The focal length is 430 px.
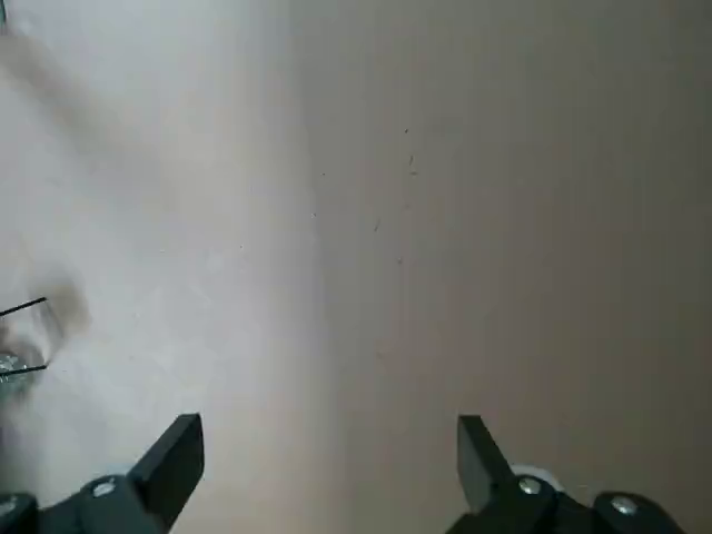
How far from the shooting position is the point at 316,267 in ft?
1.951

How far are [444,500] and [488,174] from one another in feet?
1.519

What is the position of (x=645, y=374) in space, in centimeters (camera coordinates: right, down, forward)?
(38.2, 14.0, 56.6)

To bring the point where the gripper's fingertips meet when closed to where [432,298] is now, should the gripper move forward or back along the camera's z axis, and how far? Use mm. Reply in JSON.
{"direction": "forward", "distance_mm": 428}

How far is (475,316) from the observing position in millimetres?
581

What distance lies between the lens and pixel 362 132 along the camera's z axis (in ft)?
1.851

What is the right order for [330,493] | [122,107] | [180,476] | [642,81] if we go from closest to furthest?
[180,476]
[642,81]
[122,107]
[330,493]

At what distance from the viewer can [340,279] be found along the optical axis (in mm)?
593

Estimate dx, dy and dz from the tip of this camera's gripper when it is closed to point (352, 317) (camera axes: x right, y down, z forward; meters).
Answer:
(0.001, 0.013, 0.443)

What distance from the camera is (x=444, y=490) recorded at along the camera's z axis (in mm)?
616

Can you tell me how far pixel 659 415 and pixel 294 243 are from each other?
54.3 cm

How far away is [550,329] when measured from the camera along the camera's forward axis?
22.52 inches

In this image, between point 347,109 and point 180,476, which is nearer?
point 180,476

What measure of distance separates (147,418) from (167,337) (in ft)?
0.445

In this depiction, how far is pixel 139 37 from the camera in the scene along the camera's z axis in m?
0.578

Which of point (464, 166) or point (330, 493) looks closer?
point (464, 166)

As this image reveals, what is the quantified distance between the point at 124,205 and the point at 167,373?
0.831 feet

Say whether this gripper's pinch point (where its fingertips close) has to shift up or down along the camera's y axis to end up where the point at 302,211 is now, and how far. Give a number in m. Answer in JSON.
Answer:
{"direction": "up", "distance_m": 0.132}

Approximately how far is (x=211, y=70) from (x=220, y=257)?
252 millimetres

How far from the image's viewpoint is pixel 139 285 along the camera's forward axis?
2.053 ft

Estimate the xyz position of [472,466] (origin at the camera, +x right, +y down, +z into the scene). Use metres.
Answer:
(0.032, 0.055, 0.120)

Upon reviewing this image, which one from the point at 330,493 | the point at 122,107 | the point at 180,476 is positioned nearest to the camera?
the point at 180,476

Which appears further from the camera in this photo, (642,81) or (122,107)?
(122,107)

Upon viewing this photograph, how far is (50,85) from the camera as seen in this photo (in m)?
0.601

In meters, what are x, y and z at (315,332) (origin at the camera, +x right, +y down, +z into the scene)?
(-0.059, 0.089, 0.607)

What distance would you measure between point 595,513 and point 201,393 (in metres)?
0.628

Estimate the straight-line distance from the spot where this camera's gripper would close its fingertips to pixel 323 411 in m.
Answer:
0.490
